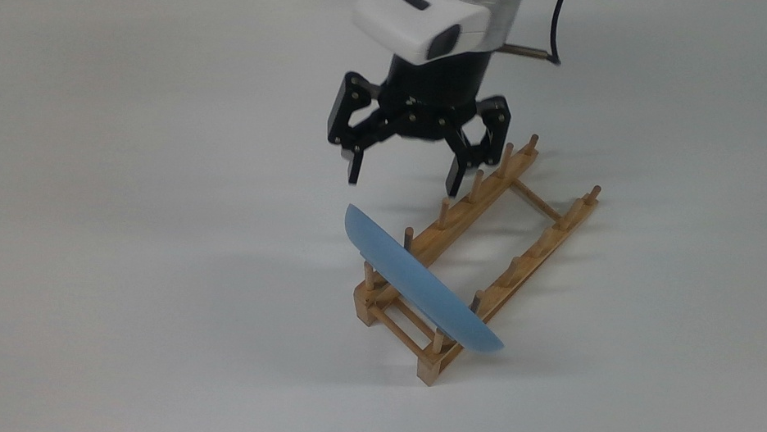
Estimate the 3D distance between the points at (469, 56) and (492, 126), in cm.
8.7
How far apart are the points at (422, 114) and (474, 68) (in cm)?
7.0
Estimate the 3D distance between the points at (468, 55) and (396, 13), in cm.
8.1
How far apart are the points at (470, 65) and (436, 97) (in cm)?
3.6
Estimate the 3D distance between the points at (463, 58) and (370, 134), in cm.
10.9
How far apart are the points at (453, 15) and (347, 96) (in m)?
0.13
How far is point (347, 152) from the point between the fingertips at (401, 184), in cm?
6.5
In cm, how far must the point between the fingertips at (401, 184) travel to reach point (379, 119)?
7.1
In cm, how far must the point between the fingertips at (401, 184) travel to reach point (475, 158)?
7.3
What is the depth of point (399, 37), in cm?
48.1
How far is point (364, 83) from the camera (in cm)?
58.7
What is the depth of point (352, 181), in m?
0.64
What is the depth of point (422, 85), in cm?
55.4
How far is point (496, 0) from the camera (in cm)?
50.3
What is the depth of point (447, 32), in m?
0.49
